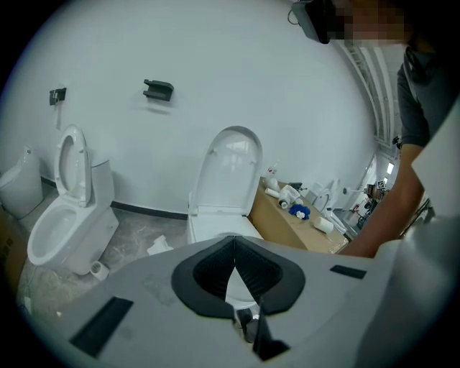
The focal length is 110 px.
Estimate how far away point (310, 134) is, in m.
0.868
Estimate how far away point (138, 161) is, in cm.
66.0
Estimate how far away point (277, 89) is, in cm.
62.6
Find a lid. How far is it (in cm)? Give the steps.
Position in the image: (226, 187)
Opposite edges: (218, 212), (241, 126)
Size in the image = √((241 - 218)² + (212 - 126)²) = 89 px
Physical size ≈ 51.0 cm
Distance from the camera = focal length × physical size / size in the image = 110 × 51.0 / 89 = 63.0 cm
